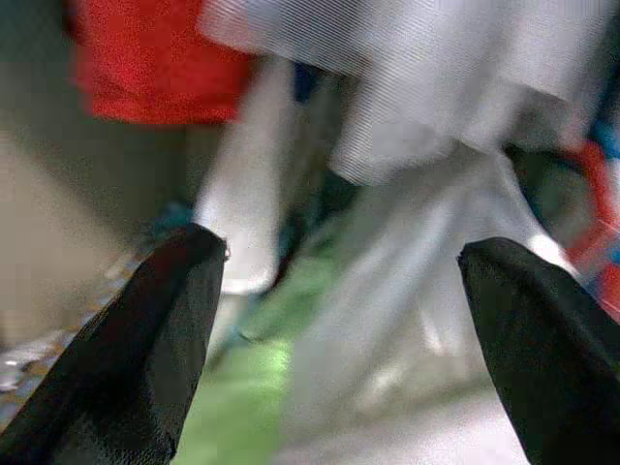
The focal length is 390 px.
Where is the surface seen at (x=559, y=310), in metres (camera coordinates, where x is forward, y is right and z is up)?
(0.065, 0.042, -0.014)

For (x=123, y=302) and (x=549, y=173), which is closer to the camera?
(x=123, y=302)

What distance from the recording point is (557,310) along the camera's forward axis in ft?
0.215

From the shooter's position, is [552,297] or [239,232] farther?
[239,232]

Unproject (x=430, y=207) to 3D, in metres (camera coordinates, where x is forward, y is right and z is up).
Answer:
(0.276, 0.084, 0.014)

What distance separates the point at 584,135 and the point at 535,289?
15.8cm

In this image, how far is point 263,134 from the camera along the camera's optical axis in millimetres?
234

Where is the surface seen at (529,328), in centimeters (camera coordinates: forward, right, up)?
(7.1, 4.0, -1.8)

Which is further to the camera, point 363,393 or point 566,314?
point 363,393

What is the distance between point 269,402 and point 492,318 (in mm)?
278

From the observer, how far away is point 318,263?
434 mm

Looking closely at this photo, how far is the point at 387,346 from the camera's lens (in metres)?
0.259

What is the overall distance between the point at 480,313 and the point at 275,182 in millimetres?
196

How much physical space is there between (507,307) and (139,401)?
0.069m

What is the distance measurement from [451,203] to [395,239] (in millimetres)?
52

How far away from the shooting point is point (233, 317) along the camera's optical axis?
401mm

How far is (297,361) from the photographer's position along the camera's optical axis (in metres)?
0.332

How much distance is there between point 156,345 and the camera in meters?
0.061

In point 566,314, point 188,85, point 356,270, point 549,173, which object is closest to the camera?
point 566,314

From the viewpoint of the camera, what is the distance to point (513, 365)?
7.7 centimetres

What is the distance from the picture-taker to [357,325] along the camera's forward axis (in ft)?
0.971

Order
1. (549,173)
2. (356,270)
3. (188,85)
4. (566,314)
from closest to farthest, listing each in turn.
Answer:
(566,314) → (188,85) → (549,173) → (356,270)

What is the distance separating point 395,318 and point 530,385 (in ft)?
0.649
